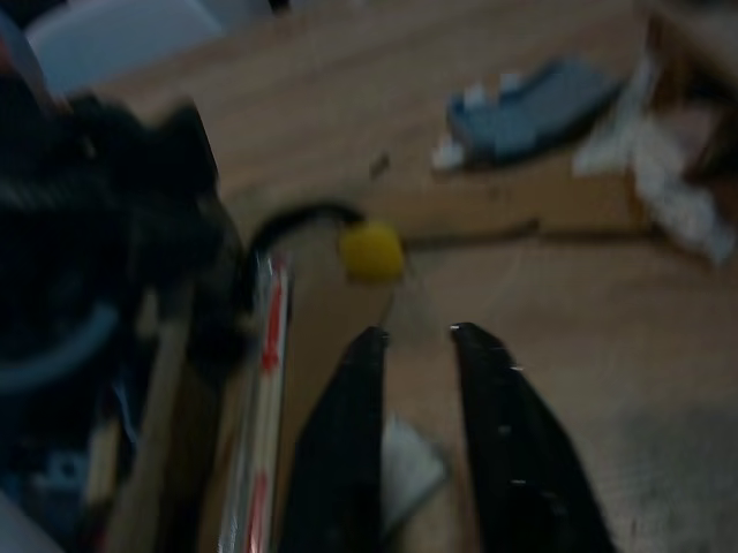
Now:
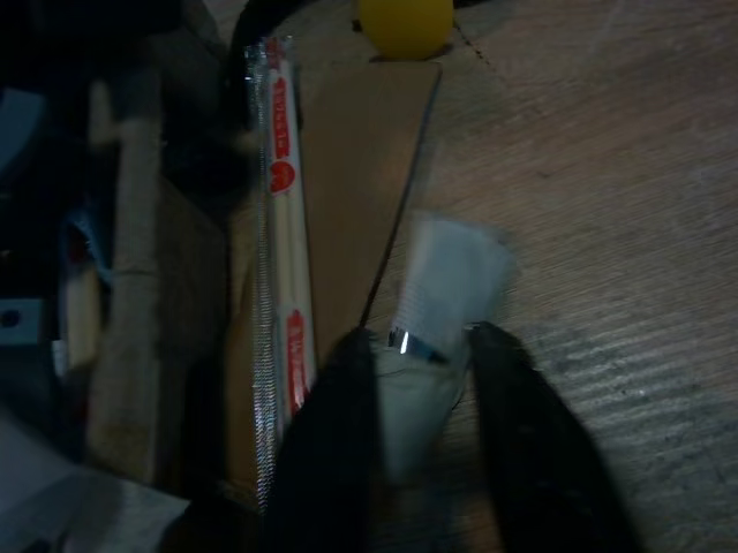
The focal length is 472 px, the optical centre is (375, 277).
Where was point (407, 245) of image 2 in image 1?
hidden
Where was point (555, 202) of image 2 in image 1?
[460, 407]
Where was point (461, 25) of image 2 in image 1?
[411, 262]
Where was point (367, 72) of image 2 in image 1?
[342, 285]
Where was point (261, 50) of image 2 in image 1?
[268, 260]
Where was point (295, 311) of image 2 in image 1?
[263, 472]
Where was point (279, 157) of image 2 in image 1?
[269, 345]
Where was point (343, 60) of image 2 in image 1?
[326, 273]
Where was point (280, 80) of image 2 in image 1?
[279, 285]
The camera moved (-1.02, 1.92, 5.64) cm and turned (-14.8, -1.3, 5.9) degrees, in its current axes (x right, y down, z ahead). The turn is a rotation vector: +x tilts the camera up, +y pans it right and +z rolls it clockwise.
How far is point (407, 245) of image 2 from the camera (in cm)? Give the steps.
Match in image 1: hidden, so can't triangulate
Depth ≈ 13.6 cm
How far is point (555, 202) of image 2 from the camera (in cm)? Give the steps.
Match in image 1: (460, 407)
Lens distortion: small
Without the rotation = (460, 407) rotated by (14.8, 1.3, -5.9) degrees = (474, 273)
Shift in x = 474 − 555 = -81 px
Pixels from centre = 474 − 375 = 99 px
Depth = (focal length × move right − pixels from centre × move ahead) ÷ shift = (472 × (-1.02) − 99 × 5.64) ÷ (-81) = (-481.44 − 558.36) ÷ (-81) = -1039.8 ÷ (-81) = 12.8 cm
